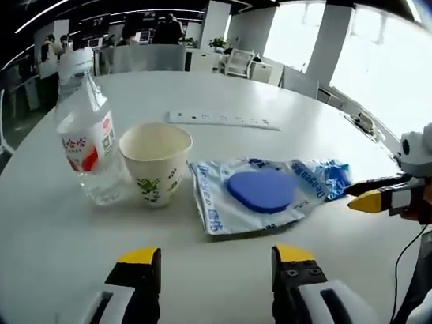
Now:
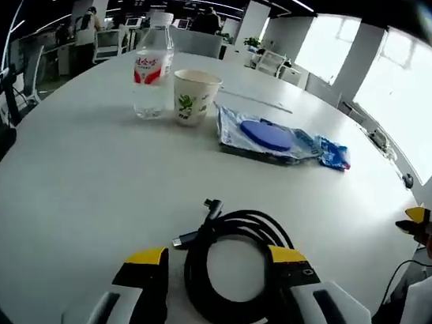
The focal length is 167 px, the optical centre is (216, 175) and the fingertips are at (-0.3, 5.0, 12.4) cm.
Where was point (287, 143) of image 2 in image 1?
[288, 195]
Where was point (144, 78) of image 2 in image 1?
[81, 165]
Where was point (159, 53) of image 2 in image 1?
[83, 126]
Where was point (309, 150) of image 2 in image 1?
[314, 194]
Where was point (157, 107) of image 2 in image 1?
[115, 187]
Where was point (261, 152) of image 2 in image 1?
[262, 227]
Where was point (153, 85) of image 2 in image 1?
[95, 173]
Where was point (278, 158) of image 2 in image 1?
[282, 227]
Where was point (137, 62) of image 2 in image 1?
[63, 143]
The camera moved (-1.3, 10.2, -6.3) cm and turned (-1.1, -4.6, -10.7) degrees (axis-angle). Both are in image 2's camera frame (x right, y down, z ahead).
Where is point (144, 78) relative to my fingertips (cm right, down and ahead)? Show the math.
Same point in image 1: (81, 165)
Lens distortion: too large to triangulate
Estimated depth ≈ 19.1 cm
Right of the camera ≈ -10.1 cm
Down from the camera ≈ -13.6 cm
Offset = (right, down, depth) − fingertips = (-10.1, -13.6, 19.1) − (-0.3, 5.0, 12.4) = (-9.8, -18.6, 6.7) cm
Would the fingertips close on that exact spot? no
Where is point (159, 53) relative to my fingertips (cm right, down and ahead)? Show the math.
Same point in image 1: (83, 126)
Lens distortion: too large to triangulate
Estimated depth ≈ 17.0 cm
Right of the camera ≈ -7.7 cm
Down from the camera ≈ -16.3 cm
Offset = (right, down, depth) − fingertips = (-7.7, -16.3, 17.0) − (-0.3, 5.0, 12.4) = (-7.4, -21.3, 4.6) cm
Would the fingertips close on that exact spot? no
